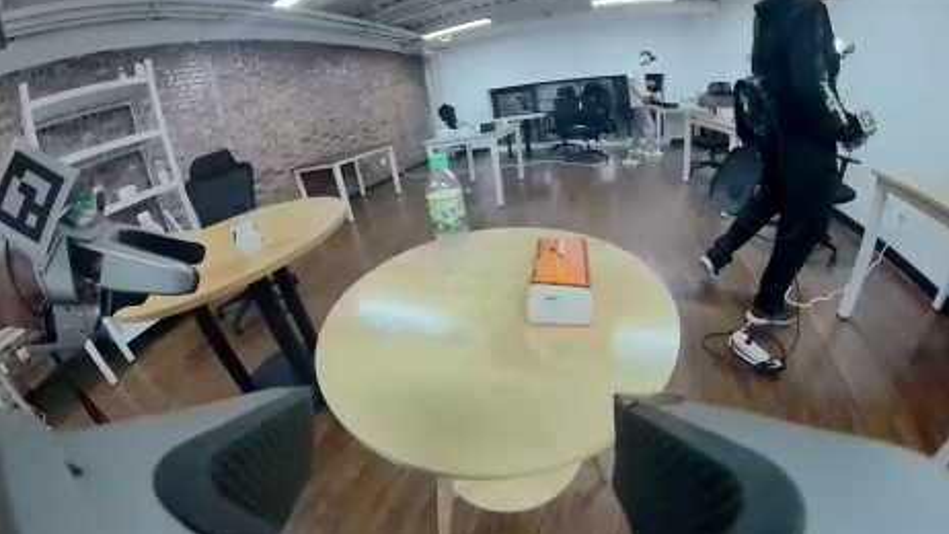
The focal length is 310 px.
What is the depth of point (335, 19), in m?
3.529
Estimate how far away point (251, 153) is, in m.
3.159
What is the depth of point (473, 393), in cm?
34.8
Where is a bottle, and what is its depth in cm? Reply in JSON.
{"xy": [446, 200], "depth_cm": 50.0}
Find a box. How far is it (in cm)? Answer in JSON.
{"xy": [561, 278], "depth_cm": 40.5}
